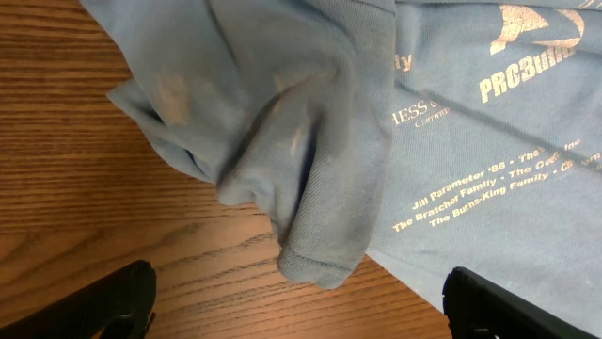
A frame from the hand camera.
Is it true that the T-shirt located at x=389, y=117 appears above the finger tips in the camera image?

yes

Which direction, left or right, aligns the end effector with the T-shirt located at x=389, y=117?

right

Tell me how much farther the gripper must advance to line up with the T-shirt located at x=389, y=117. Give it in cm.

about 6.7 centimeters

